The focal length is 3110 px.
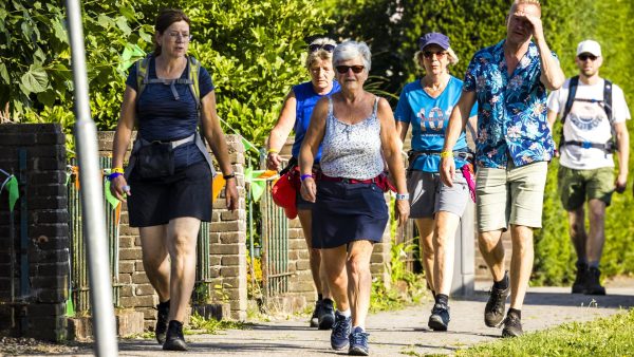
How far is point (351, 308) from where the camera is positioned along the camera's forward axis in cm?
1742

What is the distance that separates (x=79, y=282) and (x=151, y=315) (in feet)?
4.50

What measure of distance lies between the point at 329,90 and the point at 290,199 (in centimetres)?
95

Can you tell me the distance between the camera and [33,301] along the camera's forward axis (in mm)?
18797

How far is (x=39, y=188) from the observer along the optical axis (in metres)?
18.9

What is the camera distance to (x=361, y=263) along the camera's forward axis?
17.4 meters

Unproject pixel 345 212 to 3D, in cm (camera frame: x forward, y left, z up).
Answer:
(1761, -16, -19)

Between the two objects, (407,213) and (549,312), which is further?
(549,312)

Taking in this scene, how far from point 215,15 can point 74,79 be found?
1598 centimetres

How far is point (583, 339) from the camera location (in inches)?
717

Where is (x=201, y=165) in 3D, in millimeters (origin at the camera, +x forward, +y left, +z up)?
(17797, 663, 76)

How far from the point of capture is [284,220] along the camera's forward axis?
1027 inches

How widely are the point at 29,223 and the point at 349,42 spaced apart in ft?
8.16

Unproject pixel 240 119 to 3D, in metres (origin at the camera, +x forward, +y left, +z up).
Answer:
(27.55, 0.68, 0.52)

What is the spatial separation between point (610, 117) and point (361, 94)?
12.3 metres

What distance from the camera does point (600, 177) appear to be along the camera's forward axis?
30.2 metres

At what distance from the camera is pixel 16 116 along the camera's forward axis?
20859 millimetres

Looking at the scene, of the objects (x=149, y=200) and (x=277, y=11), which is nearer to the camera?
(x=149, y=200)

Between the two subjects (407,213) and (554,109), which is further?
(554,109)

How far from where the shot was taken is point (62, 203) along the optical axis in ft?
62.1

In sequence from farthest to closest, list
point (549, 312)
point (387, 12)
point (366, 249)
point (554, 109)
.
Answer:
point (387, 12)
point (554, 109)
point (549, 312)
point (366, 249)

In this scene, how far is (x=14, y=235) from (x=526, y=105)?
320 cm

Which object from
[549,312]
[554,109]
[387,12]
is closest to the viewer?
[549,312]
